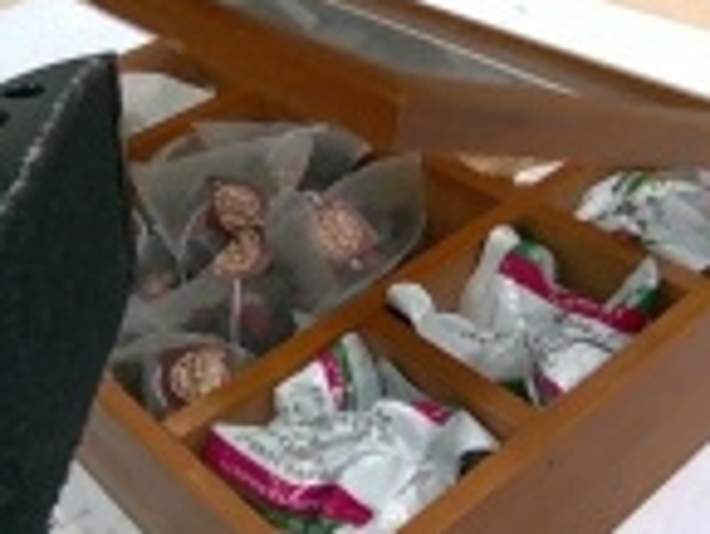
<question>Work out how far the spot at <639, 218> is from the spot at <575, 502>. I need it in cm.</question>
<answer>~8.5 centimeters</answer>
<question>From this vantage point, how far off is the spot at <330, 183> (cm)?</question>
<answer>Looks like 33.4 centimeters.</answer>
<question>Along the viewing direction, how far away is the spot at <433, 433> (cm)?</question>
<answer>That's 24.7 centimeters.</answer>
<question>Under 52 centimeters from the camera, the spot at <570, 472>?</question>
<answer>yes</answer>
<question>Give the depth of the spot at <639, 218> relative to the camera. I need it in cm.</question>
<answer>Depth: 29.5 centimeters.</answer>
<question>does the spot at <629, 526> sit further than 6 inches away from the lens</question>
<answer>yes</answer>
